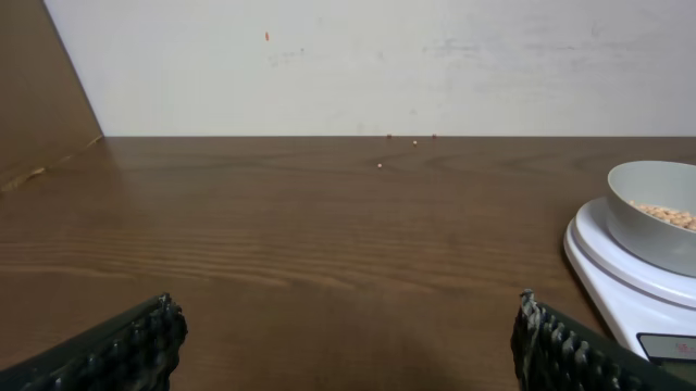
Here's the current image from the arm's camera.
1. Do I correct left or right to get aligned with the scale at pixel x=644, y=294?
right
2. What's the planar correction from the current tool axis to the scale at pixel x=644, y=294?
23 centimetres to the right; 12 centimetres down
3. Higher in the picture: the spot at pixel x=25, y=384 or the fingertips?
the fingertips
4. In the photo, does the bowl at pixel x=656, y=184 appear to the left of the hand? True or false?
false
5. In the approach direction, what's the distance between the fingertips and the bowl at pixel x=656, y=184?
approximately 23 centimetres
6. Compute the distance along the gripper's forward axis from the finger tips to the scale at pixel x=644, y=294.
approximately 14 centimetres
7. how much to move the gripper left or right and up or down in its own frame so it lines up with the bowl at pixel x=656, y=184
28 centimetres to the right; 6 centimetres down
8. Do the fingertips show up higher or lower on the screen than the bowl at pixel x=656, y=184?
lower
